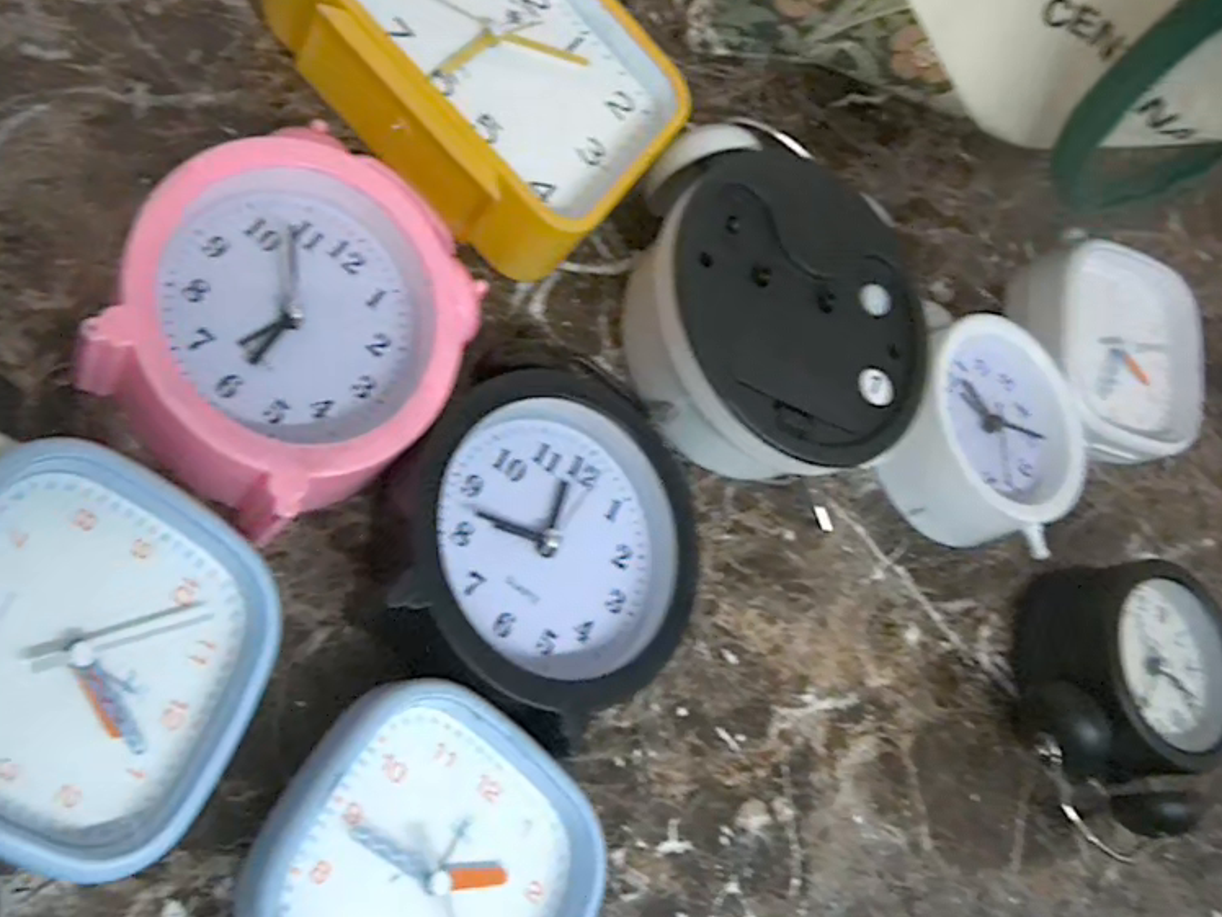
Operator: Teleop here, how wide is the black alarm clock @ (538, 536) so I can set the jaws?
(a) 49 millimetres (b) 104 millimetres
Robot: b
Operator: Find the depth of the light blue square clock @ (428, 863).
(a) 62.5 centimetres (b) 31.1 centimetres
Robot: b
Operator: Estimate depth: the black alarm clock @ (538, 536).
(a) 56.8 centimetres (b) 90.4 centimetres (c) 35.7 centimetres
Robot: c
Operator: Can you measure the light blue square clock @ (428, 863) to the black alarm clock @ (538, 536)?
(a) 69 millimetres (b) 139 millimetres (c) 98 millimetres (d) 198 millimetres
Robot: c
